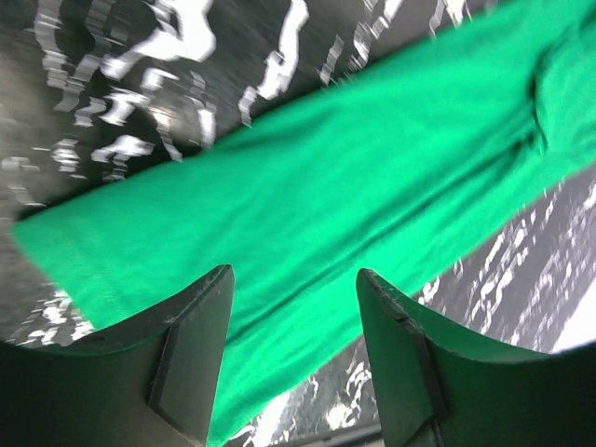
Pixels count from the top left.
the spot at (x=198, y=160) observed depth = 18.6 centimeters
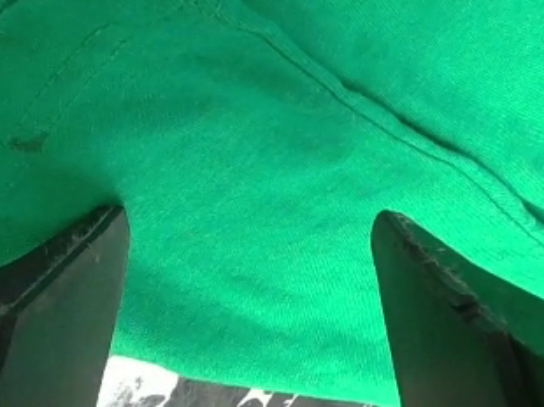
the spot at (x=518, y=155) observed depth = 20.1 centimeters
